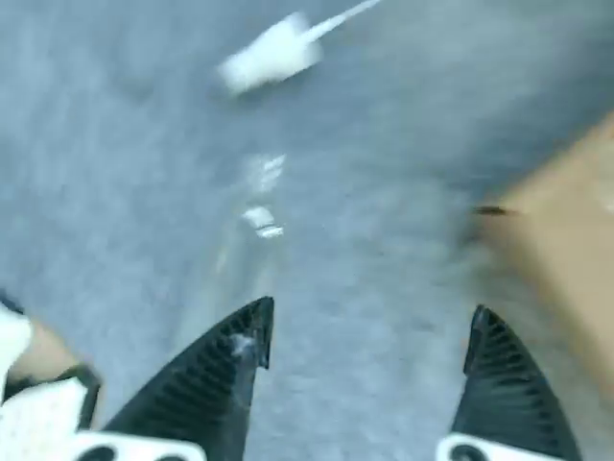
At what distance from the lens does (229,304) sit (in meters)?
0.210

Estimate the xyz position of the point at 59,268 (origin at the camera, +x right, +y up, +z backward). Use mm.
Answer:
(-127, -18, -212)

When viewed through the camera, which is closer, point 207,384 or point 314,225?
point 207,384

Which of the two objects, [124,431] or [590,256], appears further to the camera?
[590,256]

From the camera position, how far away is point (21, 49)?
211 mm

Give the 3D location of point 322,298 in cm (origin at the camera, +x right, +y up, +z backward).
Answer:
(0.2, -3.3, -20.9)

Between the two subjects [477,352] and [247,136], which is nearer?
[477,352]

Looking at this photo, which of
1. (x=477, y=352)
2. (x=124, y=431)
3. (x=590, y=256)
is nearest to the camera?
(x=124, y=431)

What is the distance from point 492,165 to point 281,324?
0.126m

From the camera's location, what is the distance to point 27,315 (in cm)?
21.4

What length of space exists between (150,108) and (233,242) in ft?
0.250

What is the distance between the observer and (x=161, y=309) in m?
0.212

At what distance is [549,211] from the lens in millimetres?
203

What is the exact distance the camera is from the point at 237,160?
20.9cm

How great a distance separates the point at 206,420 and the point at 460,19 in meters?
0.202

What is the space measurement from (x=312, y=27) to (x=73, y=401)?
21.1 centimetres

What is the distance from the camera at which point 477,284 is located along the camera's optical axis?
0.678 ft

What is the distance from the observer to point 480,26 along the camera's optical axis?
0.205 meters

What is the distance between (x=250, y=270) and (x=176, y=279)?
0.121 ft

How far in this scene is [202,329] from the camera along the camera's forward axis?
211 millimetres

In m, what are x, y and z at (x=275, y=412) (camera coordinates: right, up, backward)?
(-0.021, -0.089, -0.213)

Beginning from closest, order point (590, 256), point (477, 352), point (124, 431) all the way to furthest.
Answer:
point (124, 431) → point (477, 352) → point (590, 256)

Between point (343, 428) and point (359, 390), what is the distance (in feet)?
0.068
